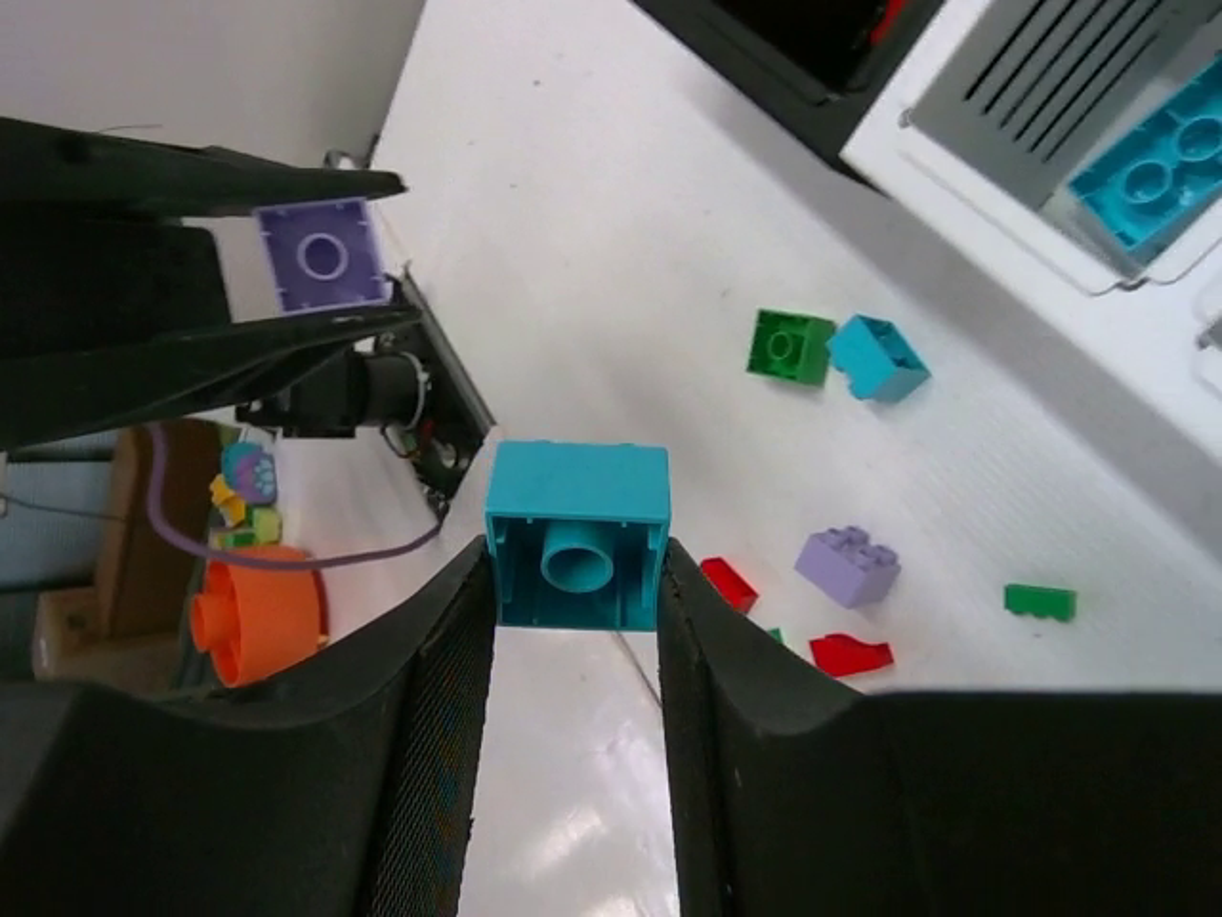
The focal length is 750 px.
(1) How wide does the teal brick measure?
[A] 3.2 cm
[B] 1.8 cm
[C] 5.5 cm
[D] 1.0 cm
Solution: A
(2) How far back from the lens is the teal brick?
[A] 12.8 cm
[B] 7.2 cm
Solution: A
